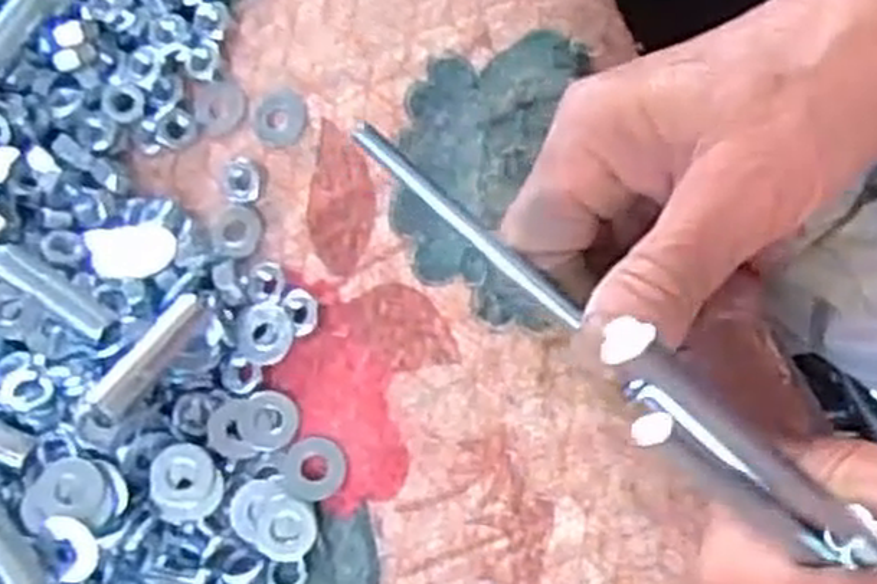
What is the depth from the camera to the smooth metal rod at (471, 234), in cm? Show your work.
Edges: (354, 128), (580, 325)
Physical span across the view ≈ 7.7 cm
Span in the image = √((580 - 354)² + (325 - 128)²) = 300 px
Focal length ≈ 1080 px
Depth = focal length × physical span / span in the image = 1080 × 7.7 / 300 = 27.7 cm
